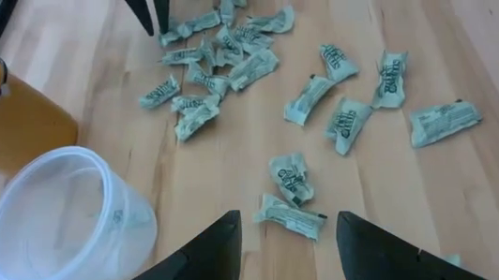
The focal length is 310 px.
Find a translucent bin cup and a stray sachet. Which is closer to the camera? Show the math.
Translucent bin cup: at (73, 229), depth: about 30.9 cm
Stray sachet: at (438, 121), depth: about 24.6 cm
Compare the depths: 24.6 < 30.9
Closer: stray sachet
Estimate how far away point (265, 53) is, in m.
0.327
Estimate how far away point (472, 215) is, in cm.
21.8
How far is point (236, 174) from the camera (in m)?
0.283
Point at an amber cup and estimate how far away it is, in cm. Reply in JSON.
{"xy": [17, 125], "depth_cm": 29.4}
